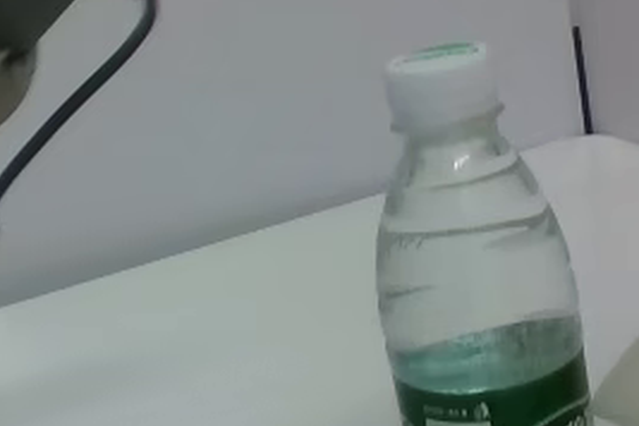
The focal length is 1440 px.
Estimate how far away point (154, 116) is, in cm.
87.2
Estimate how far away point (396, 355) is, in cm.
44.5
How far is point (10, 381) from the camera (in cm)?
74.1
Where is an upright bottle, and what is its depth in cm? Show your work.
Location: (491, 369)
Endpoints: (386, 344), (580, 317)
Size in the image = √((580 - 386)² + (344 - 317)²) = 196 px
True size ≈ 5.8 cm
Distance = focal length × true size / size in the image = 1440 × 5.8 / 196 = 42.6 cm
